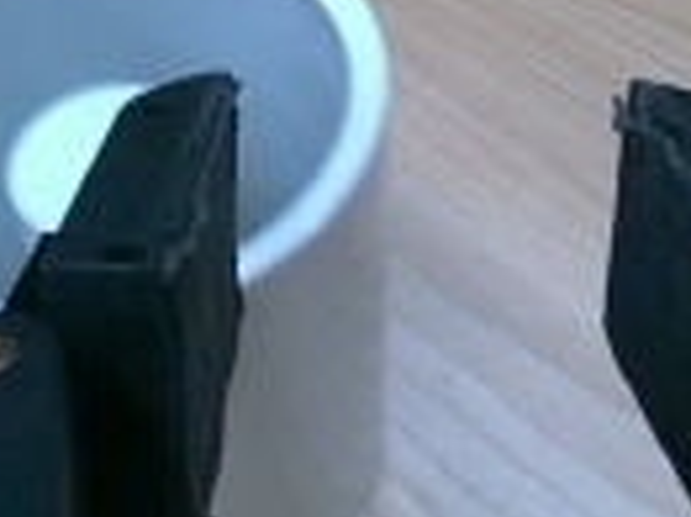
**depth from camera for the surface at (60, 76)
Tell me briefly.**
Roughly 20.1 cm.

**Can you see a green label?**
no

